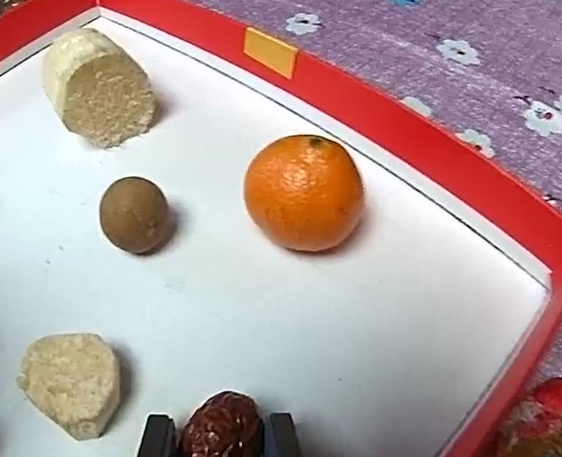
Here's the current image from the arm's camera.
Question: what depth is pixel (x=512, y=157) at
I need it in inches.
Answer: ~7.7 inches

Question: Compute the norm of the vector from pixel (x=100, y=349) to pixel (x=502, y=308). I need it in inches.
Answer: ~4.6 inches

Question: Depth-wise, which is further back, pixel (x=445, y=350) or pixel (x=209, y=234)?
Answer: Pixel (x=209, y=234)

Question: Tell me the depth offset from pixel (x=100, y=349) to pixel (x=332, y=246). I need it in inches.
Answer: ~1.2 inches

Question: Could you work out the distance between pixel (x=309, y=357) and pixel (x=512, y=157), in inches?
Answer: ~4.8 inches

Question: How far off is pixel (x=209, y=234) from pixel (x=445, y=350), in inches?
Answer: ~3.1 inches

